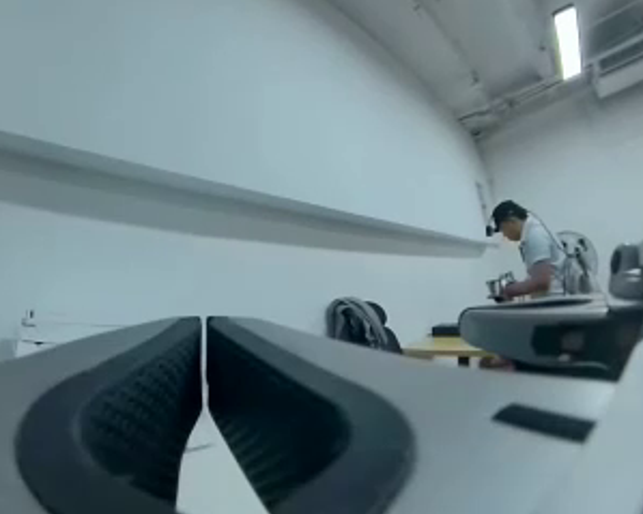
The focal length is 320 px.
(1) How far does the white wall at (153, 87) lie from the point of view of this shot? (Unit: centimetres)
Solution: 81.1 centimetres
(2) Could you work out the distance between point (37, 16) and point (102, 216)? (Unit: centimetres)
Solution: 65.9 centimetres
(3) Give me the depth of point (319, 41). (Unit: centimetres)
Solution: 169.5 centimetres
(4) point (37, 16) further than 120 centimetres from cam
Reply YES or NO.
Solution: NO
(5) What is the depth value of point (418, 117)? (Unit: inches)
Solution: 109.0 inches
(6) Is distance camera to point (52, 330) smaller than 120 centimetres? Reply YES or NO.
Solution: YES
